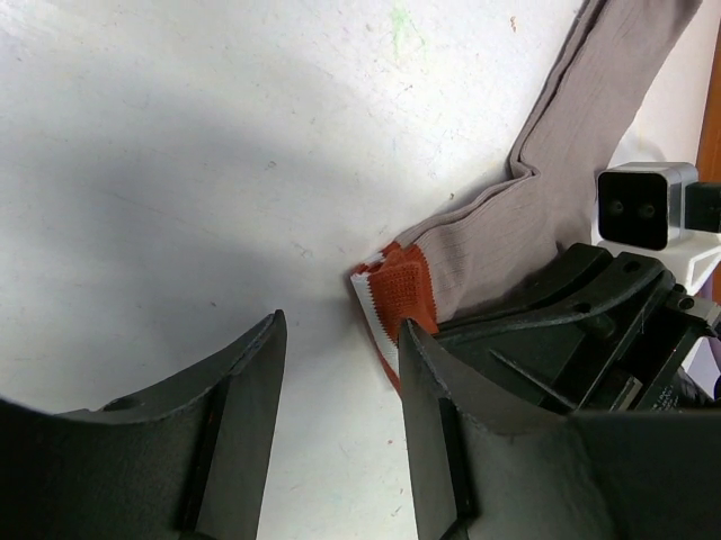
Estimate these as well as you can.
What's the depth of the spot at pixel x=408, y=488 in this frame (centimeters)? About 25.1 cm
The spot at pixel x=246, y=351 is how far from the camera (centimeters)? About 10.6 cm
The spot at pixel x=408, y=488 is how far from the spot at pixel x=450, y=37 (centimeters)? About 23.0 cm
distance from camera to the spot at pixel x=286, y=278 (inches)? About 6.1 in
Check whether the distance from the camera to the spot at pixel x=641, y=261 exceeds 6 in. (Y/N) Y
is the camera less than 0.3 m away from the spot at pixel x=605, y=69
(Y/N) Y
